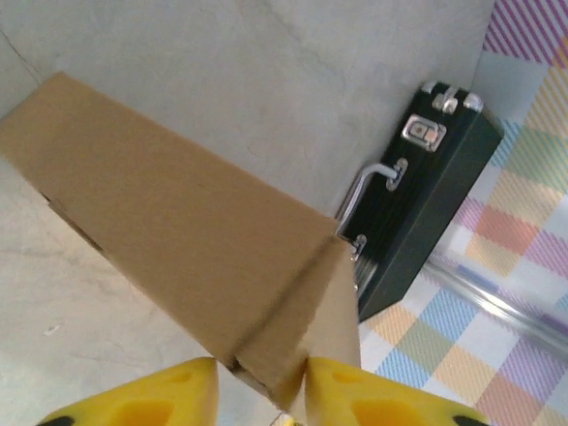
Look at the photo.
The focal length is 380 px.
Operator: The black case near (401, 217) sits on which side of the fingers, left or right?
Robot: right
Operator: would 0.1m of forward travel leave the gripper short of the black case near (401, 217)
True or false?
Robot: true
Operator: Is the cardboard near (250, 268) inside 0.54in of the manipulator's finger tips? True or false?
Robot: false
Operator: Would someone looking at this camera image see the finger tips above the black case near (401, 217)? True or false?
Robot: false
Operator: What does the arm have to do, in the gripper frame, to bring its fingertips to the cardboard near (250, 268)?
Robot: left 0.003m / up 0.022m / forward 0.014m
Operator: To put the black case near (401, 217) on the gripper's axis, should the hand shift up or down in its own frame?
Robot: down
